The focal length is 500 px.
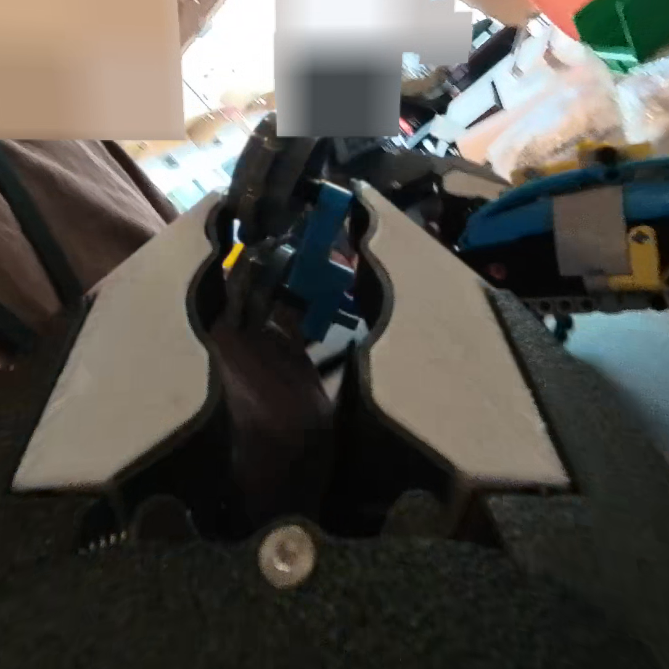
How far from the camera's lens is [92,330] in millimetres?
83

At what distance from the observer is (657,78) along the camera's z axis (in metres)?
0.402

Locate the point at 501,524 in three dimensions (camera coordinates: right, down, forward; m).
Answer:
(0.019, 0.021, 0.065)

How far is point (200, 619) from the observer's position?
5.2 cm

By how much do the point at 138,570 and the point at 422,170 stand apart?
0.998 ft

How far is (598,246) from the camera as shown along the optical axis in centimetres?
18.9

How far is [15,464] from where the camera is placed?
66 mm

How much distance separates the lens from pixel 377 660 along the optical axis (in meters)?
0.051

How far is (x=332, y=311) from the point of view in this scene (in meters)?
0.133

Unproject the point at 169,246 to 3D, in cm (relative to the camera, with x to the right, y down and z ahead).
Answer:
(-3.6, -2.0, 10.2)

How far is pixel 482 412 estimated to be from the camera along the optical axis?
7.6 centimetres

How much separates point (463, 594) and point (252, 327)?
9.0 centimetres

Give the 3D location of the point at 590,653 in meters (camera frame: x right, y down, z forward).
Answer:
(0.022, 0.027, 0.053)

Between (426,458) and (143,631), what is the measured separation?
0.038 m

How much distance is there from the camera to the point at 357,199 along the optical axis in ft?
0.393
